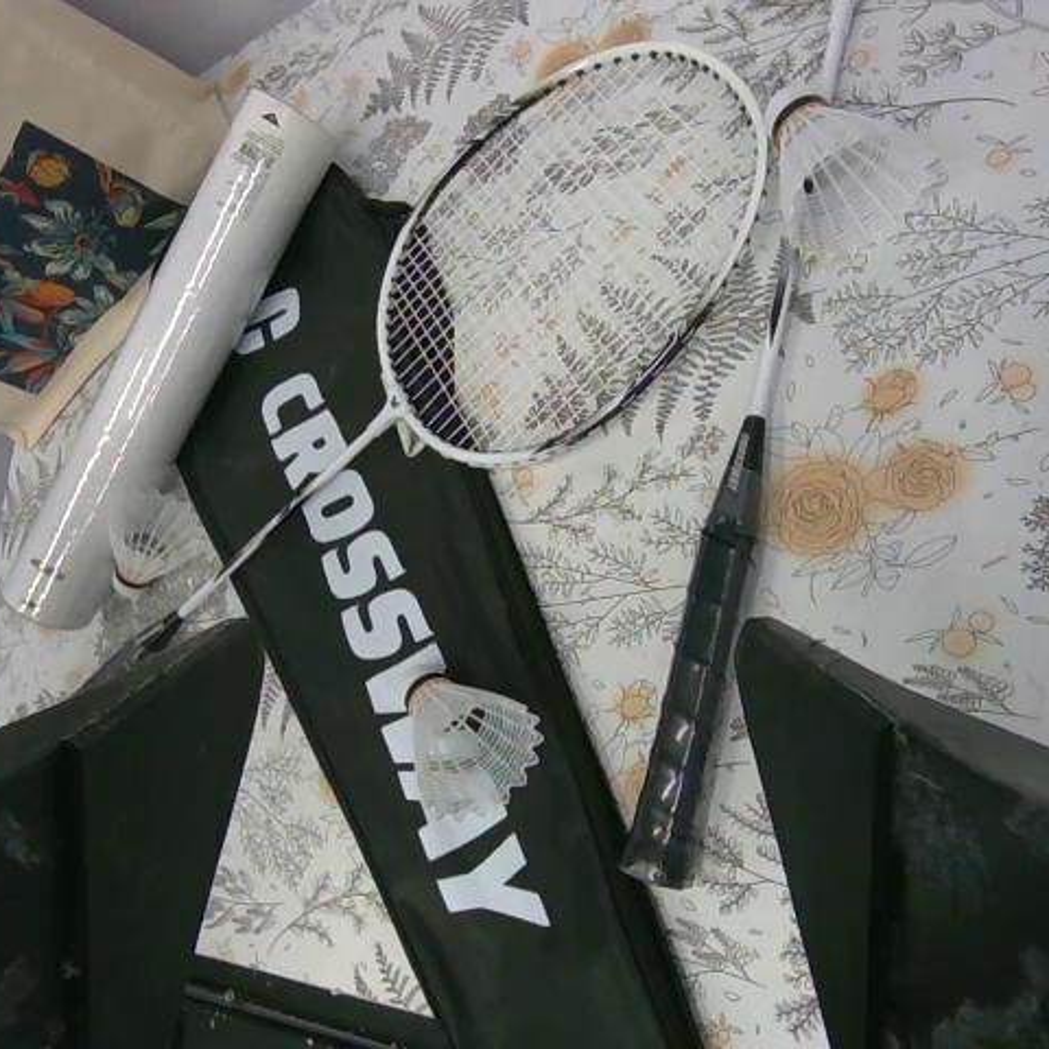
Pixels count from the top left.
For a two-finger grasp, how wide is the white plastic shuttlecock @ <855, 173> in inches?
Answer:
2.5
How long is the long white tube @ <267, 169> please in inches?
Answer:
15.1
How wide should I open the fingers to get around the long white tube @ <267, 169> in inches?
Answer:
2.5
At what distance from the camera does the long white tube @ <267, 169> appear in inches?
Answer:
21.2
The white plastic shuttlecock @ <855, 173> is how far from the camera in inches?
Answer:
15.1
